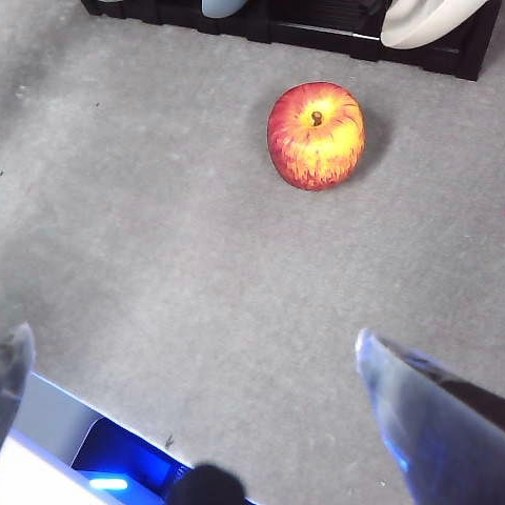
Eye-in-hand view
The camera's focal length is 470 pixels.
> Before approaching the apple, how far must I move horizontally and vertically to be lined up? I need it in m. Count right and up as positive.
0.083, 0.035
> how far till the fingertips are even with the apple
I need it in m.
0.233
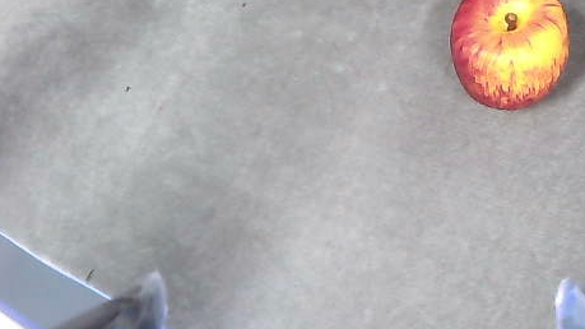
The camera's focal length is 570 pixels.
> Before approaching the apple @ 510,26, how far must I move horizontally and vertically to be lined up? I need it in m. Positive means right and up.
0.085, 0.037
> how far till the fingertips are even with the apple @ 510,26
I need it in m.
0.231
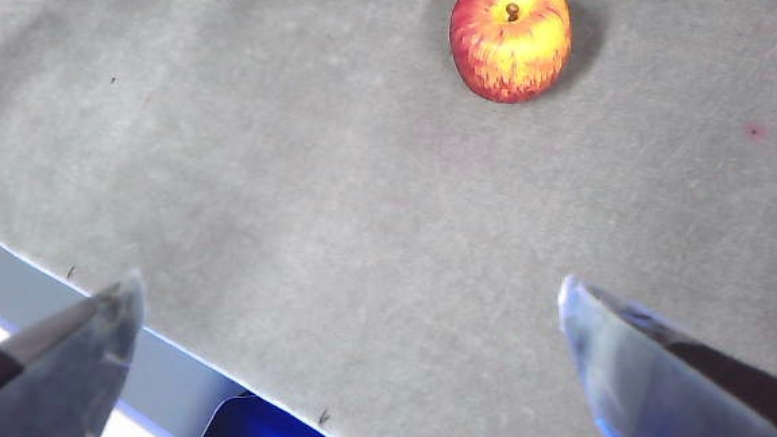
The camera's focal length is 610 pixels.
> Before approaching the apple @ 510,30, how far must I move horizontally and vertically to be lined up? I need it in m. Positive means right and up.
0.085, 0.026
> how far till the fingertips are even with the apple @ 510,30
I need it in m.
0.229
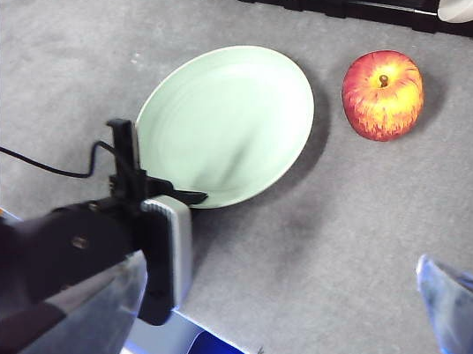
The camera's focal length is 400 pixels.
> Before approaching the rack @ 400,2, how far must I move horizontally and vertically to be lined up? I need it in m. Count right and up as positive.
0.119, 0.104
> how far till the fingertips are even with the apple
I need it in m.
0.232
